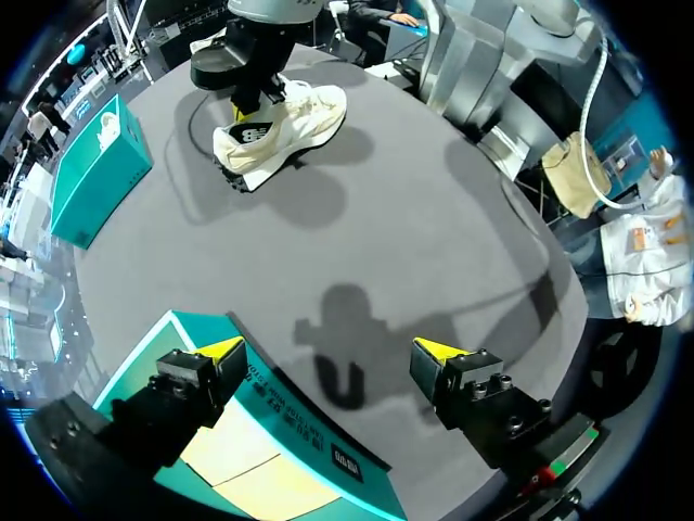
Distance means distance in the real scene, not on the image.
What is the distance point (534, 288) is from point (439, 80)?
0.71 m

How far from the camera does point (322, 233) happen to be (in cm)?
34.9

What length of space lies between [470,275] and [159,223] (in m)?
0.58

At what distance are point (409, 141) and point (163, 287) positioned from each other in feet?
1.78

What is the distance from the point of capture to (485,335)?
1.044 feet

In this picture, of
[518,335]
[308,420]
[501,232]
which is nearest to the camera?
[308,420]

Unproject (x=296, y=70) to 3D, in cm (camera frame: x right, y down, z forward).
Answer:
(-12.2, -53.2, 47.2)

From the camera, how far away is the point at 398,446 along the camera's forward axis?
0.874 feet

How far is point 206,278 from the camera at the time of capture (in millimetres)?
321

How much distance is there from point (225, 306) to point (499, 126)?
1251 mm

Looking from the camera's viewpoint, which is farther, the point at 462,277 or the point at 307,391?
the point at 462,277

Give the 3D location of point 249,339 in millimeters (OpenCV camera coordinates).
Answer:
(-131, 115, 302)

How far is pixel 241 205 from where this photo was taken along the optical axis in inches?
13.98

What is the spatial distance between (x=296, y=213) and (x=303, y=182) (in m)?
0.06

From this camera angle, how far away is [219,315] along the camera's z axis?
0.28 metres

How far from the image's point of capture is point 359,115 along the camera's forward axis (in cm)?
42.2

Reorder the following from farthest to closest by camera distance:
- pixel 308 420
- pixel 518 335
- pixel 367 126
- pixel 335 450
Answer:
pixel 367 126
pixel 518 335
pixel 308 420
pixel 335 450

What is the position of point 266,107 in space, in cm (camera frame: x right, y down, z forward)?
(-11.9, -24.5, 29.8)

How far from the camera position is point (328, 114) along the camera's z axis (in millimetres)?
356

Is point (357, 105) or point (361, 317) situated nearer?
point (361, 317)

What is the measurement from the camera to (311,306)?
0.32 meters

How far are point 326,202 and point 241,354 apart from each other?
0.30m
